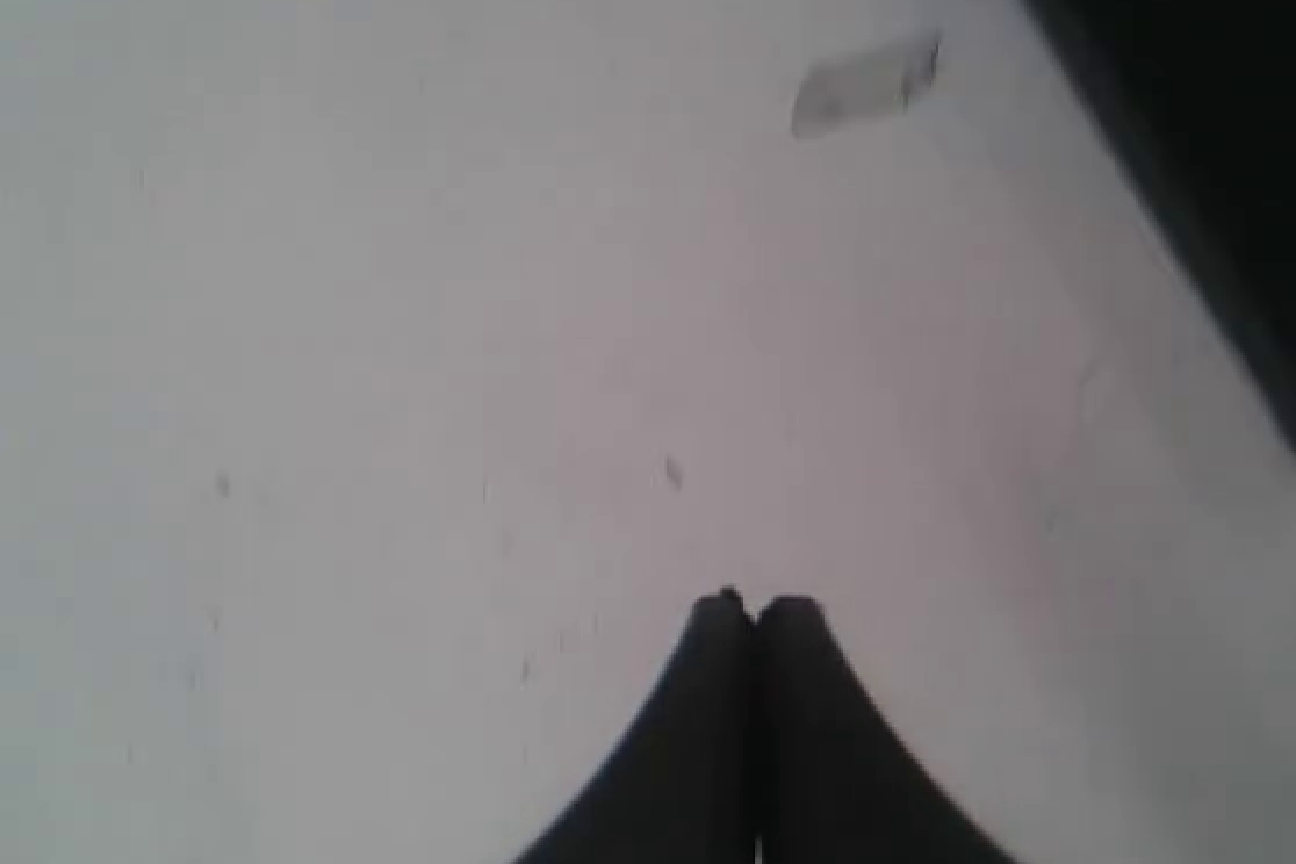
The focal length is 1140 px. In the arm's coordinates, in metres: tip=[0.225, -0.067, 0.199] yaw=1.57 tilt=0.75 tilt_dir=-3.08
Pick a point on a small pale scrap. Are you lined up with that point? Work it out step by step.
Small pale scrap: pixel (865, 82)
Spot straight below the gripper: (793, 786)
Gap right in the picture ~ 0.028 m
Gap up in the picture ~ 0.218 m
Picture right, in the arm's axes = (cos(yaw), sin(yaw)) = (cos(1.57), sin(1.57)) = (0.001, 1.000)
Picture up, in the arm's axes = (-sin(yaw), cos(yaw)) = (-1.000, 0.001)
Move = gap right * picture right + gap up * picture up = 0.028 * (0.001, 1.000) + 0.218 * (-1.000, 0.001) = (-0.218, 0.028) m
New position = tip + move = (0.225, -0.067) + (-0.218, 0.028) = (0.007, -0.039) m
Distance to move = sqrt((-0.218)**2 + 0.028**2) = 0.220 m
Lined up (within 0.02 m)? 0.220 >= 0.02, so no
